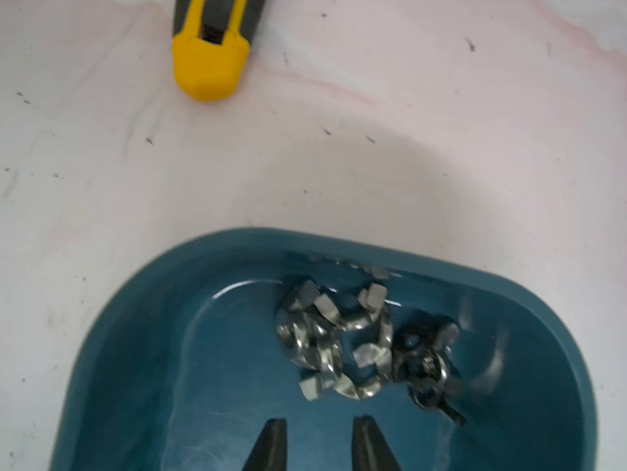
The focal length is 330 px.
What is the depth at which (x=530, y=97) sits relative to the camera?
18.3 cm

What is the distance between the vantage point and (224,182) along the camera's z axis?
0.523 feet

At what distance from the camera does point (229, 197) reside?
159mm

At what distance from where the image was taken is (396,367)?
0.517 ft

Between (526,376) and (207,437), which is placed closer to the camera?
(526,376)

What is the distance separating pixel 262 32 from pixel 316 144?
56mm

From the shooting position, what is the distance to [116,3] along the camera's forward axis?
0.158 m

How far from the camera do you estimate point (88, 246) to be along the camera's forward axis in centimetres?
15.0

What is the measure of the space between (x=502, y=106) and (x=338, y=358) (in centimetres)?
15.2

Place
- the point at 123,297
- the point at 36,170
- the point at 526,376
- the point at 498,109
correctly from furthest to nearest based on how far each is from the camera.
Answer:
1. the point at 498,109
2. the point at 36,170
3. the point at 526,376
4. the point at 123,297

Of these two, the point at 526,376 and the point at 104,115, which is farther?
the point at 104,115

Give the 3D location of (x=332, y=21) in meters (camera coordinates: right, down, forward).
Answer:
(0.010, -0.100, 0.171)

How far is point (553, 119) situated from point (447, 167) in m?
0.069

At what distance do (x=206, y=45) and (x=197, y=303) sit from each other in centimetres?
10.4

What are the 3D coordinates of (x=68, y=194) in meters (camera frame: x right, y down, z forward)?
(-0.108, -0.017, 0.151)

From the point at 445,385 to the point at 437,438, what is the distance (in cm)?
2.8

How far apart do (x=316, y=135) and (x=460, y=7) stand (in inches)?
4.06

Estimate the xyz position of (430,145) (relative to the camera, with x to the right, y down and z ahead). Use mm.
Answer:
(61, -43, 174)

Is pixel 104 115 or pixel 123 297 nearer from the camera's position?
pixel 123 297

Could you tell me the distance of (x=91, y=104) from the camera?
154mm

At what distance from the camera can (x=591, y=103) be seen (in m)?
0.188

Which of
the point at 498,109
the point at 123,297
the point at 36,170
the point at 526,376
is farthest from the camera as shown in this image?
the point at 498,109

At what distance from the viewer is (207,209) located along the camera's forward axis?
15.8 cm
